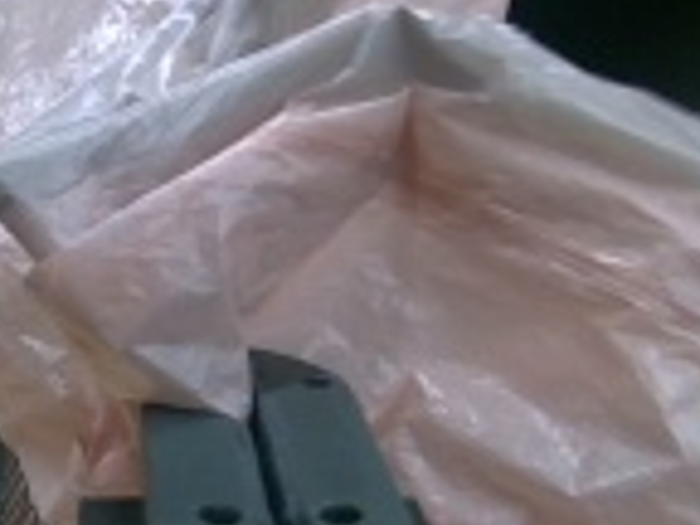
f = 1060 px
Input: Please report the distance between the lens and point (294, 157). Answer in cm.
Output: Roughly 11.4 centimeters.
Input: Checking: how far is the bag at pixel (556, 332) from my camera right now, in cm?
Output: Roughly 12.2 centimeters.
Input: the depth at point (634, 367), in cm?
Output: Roughly 11.7 centimeters.
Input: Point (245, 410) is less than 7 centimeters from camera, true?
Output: No.
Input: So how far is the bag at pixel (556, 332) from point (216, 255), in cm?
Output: Roughly 4.1 centimeters.
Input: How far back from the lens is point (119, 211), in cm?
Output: Roughly 9.8 centimeters.
